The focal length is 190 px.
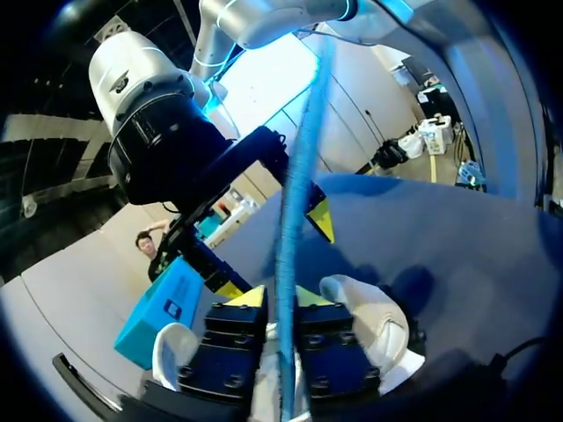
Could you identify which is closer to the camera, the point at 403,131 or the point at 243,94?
the point at 243,94

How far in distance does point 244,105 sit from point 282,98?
1.199 feet

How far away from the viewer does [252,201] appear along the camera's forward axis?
1997 millimetres

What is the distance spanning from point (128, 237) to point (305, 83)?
2789mm

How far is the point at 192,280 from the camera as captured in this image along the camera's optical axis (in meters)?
0.610

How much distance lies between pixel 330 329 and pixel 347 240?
0.262 m

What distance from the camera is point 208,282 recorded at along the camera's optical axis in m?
0.145

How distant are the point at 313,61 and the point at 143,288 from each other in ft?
9.923

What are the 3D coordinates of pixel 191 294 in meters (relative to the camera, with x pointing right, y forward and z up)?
(-0.303, 0.543, -0.272)

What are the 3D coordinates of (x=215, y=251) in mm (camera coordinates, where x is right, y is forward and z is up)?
(-331, 910, -184)

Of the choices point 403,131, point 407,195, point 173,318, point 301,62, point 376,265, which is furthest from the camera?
point 403,131

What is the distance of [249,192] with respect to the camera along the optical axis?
7.229ft

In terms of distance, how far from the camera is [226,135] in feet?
6.420

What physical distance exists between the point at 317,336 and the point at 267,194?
2.186m

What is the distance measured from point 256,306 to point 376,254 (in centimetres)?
21.5

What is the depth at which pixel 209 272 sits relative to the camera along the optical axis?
14.8cm

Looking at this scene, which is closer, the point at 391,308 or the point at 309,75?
the point at 391,308

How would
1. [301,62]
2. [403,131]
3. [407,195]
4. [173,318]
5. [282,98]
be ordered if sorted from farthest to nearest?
[403,131] > [282,98] > [301,62] > [173,318] > [407,195]

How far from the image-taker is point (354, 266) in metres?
0.252

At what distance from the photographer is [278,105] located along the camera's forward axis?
1.416m

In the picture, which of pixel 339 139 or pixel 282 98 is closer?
pixel 282 98

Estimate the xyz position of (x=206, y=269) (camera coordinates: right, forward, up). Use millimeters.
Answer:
(-64, 148, -47)

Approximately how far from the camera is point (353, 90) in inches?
70.90
